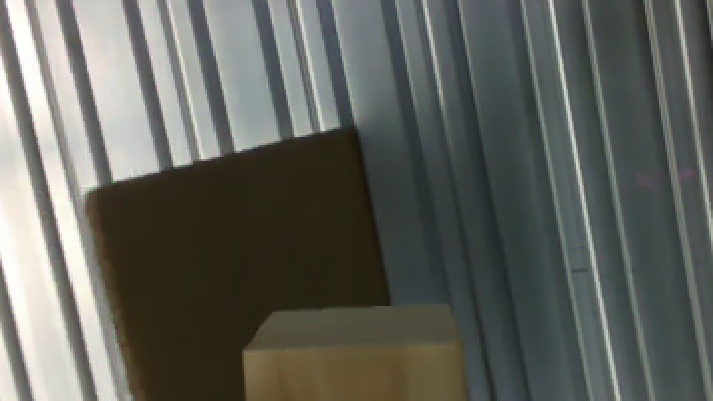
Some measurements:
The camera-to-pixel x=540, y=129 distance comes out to 23 in.
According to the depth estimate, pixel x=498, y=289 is 23 in from the camera.
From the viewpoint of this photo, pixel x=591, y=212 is 23 in away.
